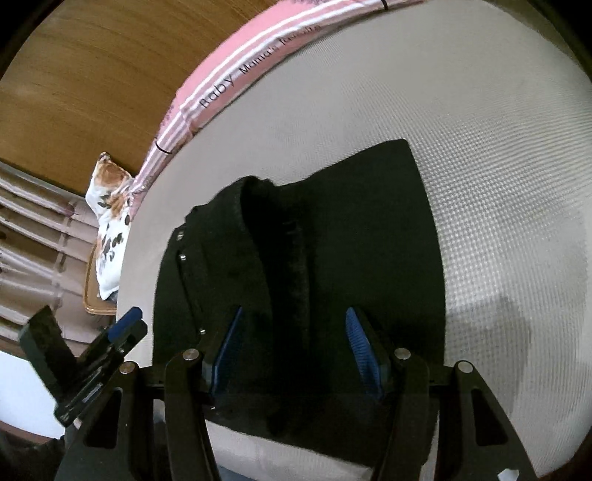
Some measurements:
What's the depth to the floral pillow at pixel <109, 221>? 796 mm or so.
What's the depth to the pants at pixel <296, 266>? 148 mm or so.
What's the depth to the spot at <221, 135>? 343 mm or so.
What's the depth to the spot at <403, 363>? 67 mm or so.
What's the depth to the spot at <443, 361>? 92 mm or so.
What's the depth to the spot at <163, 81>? 435 mm or so.
